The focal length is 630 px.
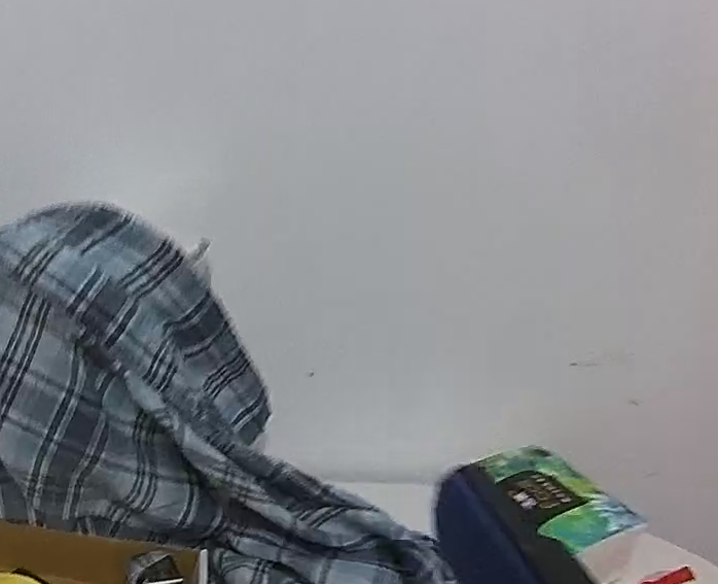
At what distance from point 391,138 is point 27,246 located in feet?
0.896

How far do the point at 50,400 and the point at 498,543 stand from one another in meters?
0.305

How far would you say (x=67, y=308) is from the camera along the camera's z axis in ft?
1.049

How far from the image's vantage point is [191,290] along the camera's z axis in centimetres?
36.8

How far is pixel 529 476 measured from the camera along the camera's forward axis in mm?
473

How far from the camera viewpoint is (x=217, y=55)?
43.1cm

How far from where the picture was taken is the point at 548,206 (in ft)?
1.661

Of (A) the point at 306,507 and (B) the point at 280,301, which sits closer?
(A) the point at 306,507

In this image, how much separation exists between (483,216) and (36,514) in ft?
1.287

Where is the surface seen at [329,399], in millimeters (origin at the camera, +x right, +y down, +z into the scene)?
(-23, 88, 523)

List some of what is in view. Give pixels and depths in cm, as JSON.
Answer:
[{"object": "green pack", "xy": [561, 494], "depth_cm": 45.0}]

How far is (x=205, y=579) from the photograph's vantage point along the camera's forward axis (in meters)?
0.330

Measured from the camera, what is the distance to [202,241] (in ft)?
1.533

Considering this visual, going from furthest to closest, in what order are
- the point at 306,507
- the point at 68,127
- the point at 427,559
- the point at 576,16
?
the point at 576,16 > the point at 68,127 > the point at 306,507 > the point at 427,559

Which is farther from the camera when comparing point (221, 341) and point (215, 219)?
point (215, 219)

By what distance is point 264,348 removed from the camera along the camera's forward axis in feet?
1.646

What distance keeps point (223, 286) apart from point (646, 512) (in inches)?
20.40

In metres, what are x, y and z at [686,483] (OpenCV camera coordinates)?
(0.384, 0.205, 0.626)
